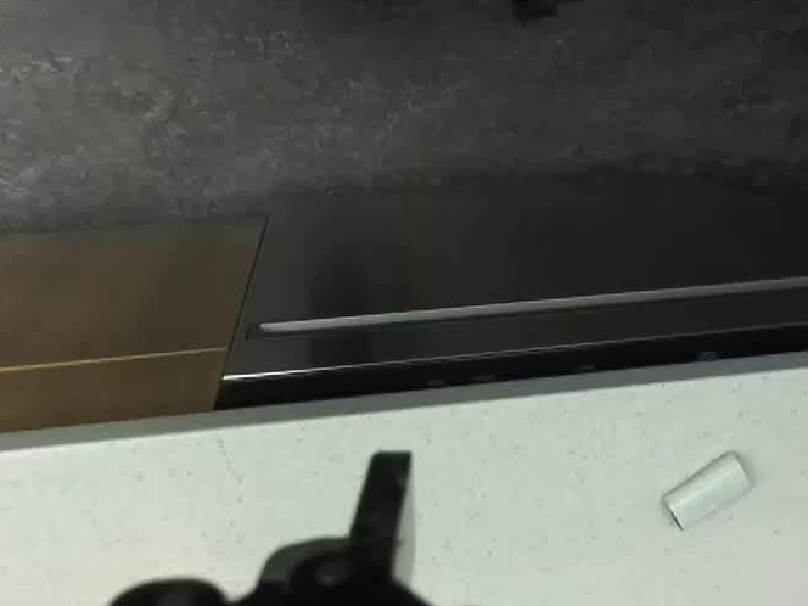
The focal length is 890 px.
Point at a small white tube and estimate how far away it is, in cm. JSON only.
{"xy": [710, 489], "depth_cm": 55.9}
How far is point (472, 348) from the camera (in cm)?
57.7
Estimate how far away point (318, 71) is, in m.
1.235
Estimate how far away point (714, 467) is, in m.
0.560
